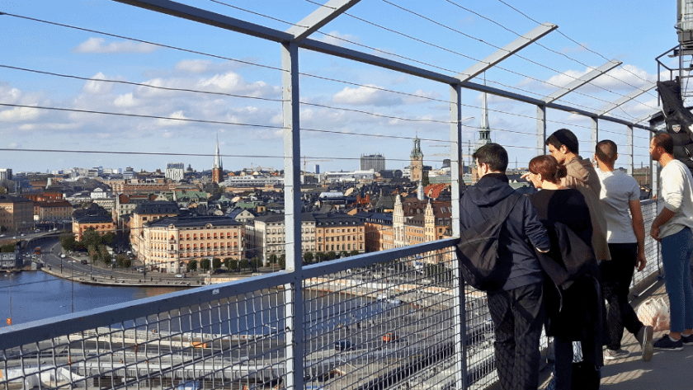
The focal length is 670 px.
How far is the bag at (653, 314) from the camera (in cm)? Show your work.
Opposite edges: (661, 296), (661, 332)
Actual span ≈ 31.0 cm
Apparent span = 332 - 296 = 36 px
Distance from the camera = focal length · actual span / apparent span = 670 · 31.0 / 36 = 576.9 cm
